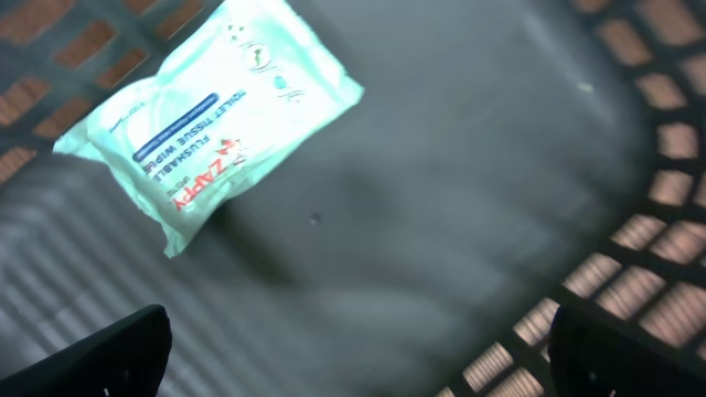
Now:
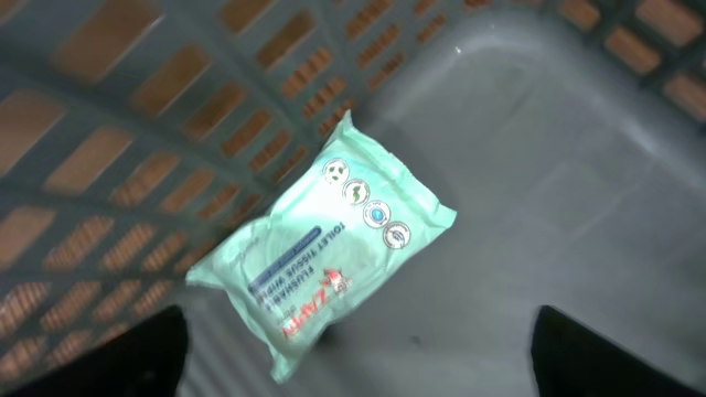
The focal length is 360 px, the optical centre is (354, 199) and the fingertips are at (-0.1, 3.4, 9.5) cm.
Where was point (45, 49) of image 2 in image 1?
out of view
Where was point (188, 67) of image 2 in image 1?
out of view
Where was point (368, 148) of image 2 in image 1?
[274, 7]
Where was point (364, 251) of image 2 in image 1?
[265, 121]
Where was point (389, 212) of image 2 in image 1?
[293, 80]
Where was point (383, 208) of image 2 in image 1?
[286, 76]
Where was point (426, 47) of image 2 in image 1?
out of view
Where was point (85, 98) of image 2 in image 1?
out of view
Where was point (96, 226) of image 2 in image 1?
out of view
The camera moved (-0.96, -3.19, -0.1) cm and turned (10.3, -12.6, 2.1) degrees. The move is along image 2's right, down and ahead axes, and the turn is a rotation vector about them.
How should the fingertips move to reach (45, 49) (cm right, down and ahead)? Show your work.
Same point in image 1: out of view, so can't triangulate
Depth by eye ≈ 8.4 cm
Right of the camera = (x - centre x) · depth / focal length = (45 - 354) · 8.4 / 360 = -7.2 cm
Down from the camera = (y - centre y) · depth / focal length = (49 - 199) · 8.4 / 360 = -3.5 cm
From the fingertips = (right, down, depth) - fingertips = (-7.2, -3.5, 8.4) - (-0.1, 3.4, 9.5) = (-7.1, -6.9, -1.1) cm
Between the fingers? no
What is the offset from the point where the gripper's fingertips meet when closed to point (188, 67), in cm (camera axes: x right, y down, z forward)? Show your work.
Same point in image 1: out of view, so can't triangulate
Depth by eye ≈ 11.2 cm
Right of the camera = (x - centre x) · depth / focal length = (188 - 354) · 11.2 / 360 = -5.2 cm
Down from the camera = (y - centre y) · depth / focal length = (67 - 199) · 11.2 / 360 = -4.1 cm
From the fingertips = (right, down, depth) - fingertips = (-5.2, -4.1, 11.2) - (-0.1, 3.4, 9.5) = (-5.1, -7.5, 1.7) cm
Between the fingers? no
